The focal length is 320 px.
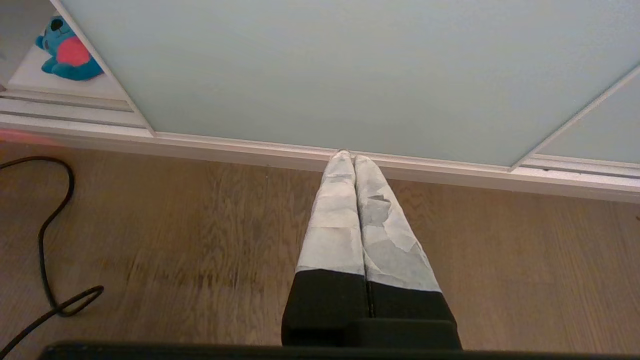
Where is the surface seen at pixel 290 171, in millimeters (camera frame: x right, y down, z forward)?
(-75, -27, 800)

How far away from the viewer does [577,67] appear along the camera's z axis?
506 millimetres

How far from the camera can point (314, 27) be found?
0.457 meters

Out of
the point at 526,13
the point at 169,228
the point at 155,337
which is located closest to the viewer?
the point at 526,13

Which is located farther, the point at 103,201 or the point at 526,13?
the point at 103,201

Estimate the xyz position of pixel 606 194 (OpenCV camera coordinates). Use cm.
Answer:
(77.1, 3.1, 84.7)

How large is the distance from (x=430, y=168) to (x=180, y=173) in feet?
1.996

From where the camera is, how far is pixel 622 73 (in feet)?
1.688

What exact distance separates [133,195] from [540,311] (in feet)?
3.179

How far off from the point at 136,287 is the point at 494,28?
0.798 meters

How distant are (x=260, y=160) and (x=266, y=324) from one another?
0.369 m

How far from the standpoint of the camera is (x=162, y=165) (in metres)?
0.781

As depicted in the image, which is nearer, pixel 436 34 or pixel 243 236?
pixel 436 34

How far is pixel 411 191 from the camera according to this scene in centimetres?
80.2

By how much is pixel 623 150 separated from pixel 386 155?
1.771ft

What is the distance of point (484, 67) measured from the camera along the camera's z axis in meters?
0.515

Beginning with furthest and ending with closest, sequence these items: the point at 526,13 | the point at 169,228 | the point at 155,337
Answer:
the point at 169,228
the point at 155,337
the point at 526,13

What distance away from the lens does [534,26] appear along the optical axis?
444 millimetres

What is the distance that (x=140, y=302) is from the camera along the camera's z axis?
0.651 metres

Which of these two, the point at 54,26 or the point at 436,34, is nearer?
the point at 436,34

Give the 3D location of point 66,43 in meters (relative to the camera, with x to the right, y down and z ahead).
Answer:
(-0.578, -0.317, 0.718)

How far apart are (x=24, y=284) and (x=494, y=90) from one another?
99.2 centimetres

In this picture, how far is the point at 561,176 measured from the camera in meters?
0.800
